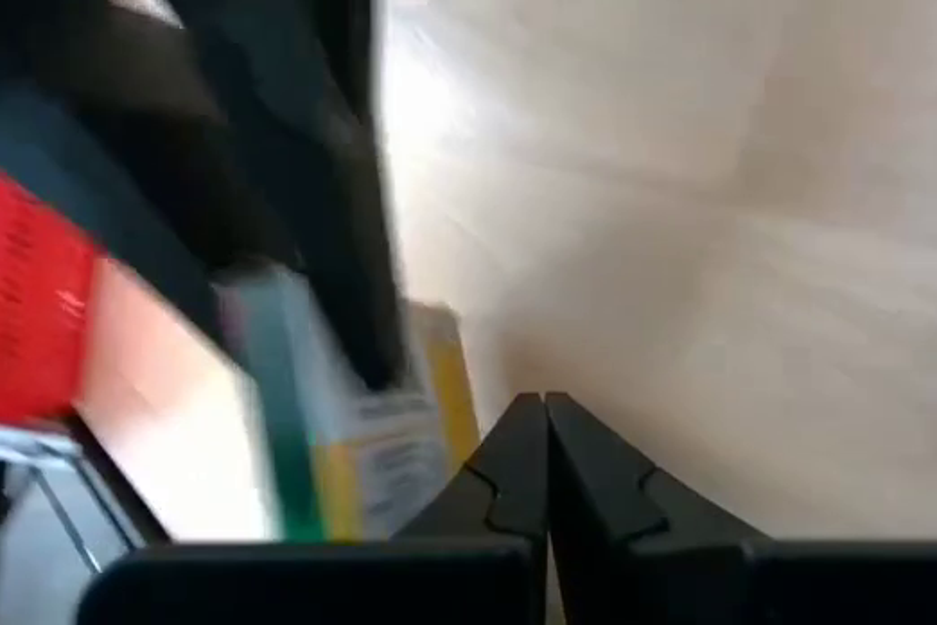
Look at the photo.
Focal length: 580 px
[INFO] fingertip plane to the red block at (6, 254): 176 millimeters
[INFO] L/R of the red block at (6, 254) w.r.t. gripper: left
